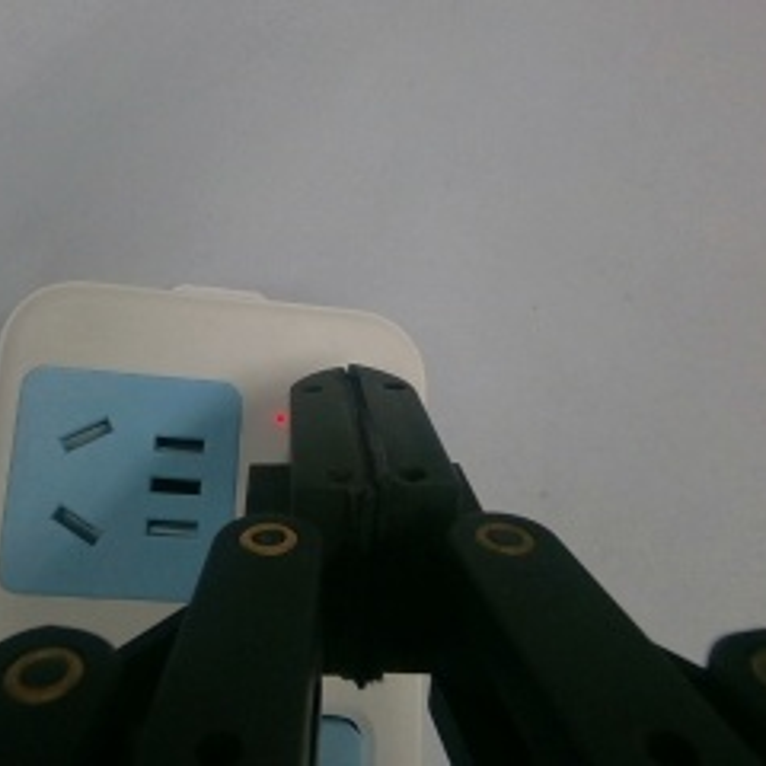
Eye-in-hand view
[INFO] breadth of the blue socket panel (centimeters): 3.3
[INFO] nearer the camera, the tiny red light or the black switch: black switch
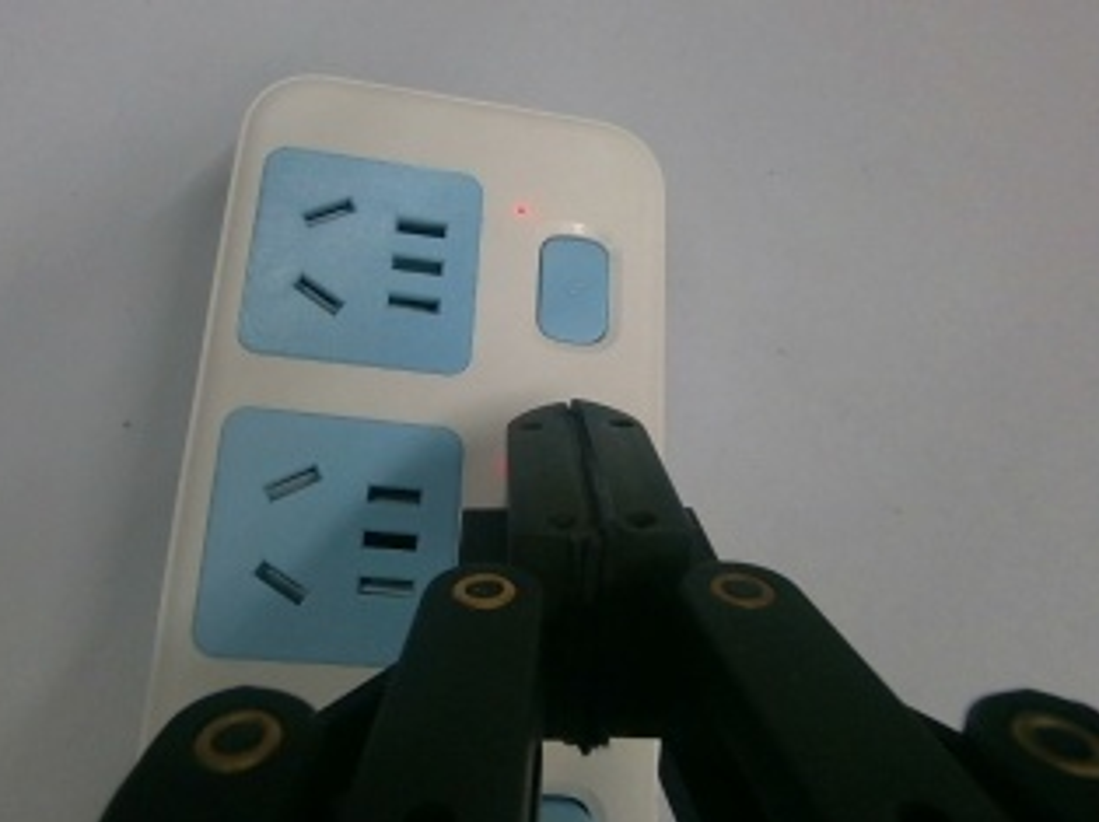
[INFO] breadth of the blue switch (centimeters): 1.1
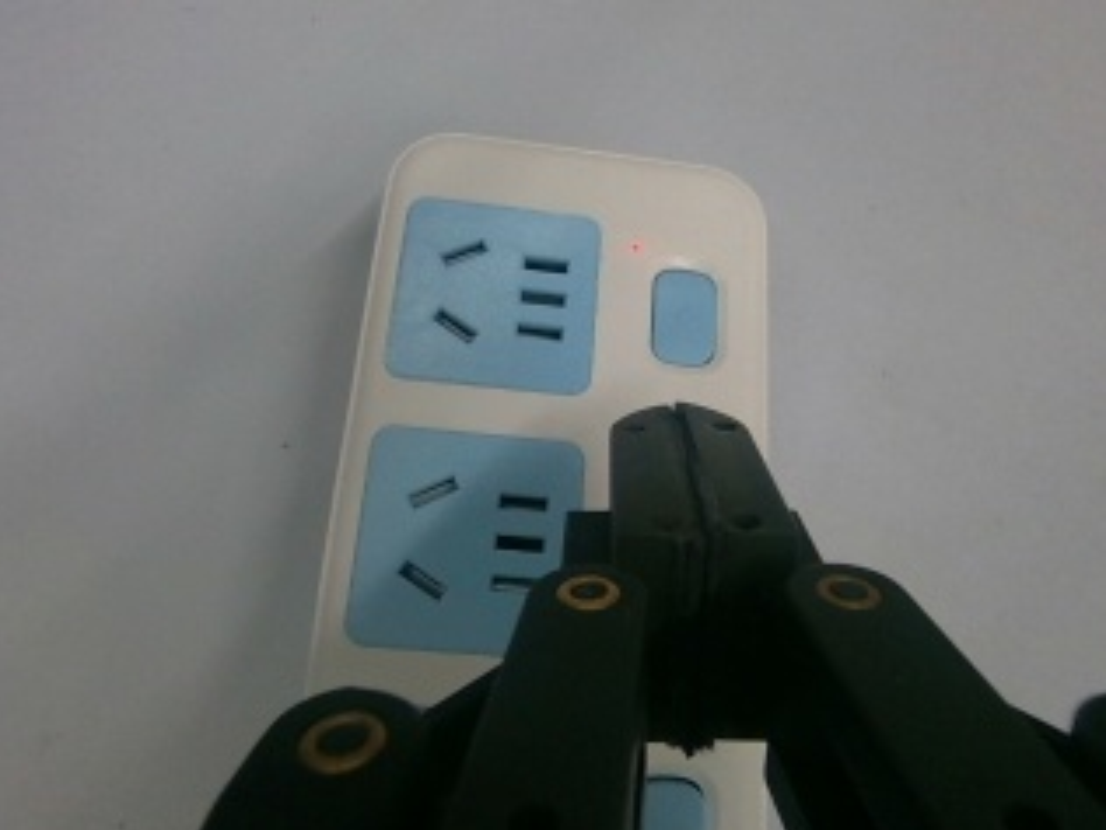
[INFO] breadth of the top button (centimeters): 1.2
